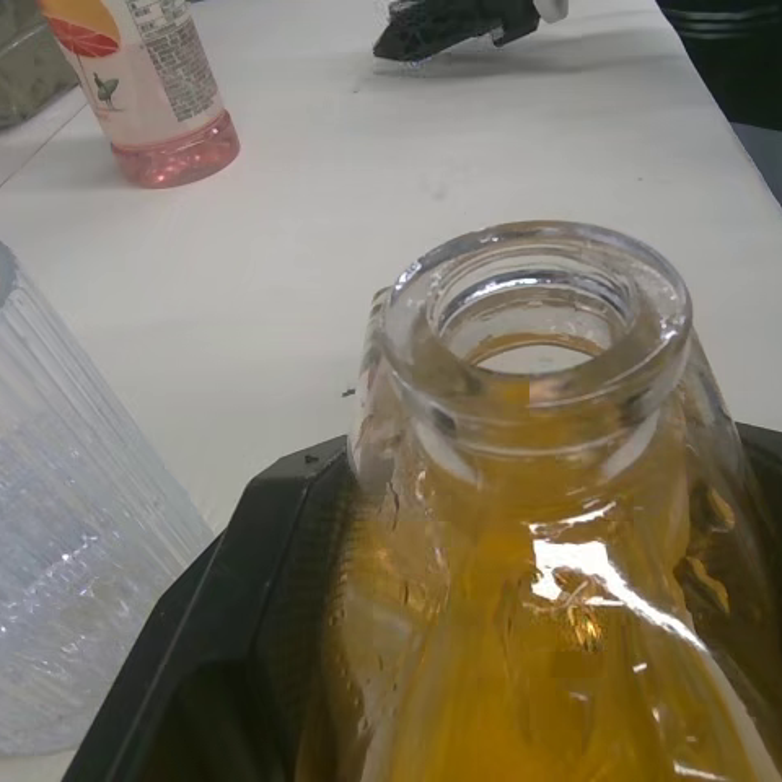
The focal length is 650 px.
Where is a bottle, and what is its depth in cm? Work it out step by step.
Location: (136, 52)
Opposite edges: (90, 104), (201, 49)
Size in the image = √((201 − 90)² + (104 − 49)²) = 124 px
True size ≈ 6.1 cm
Distance = focal length × true size / size in the image = 650 × 6.1 / 124 = 32.0 cm
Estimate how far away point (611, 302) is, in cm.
8.7
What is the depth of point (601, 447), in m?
0.072
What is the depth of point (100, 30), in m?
0.287
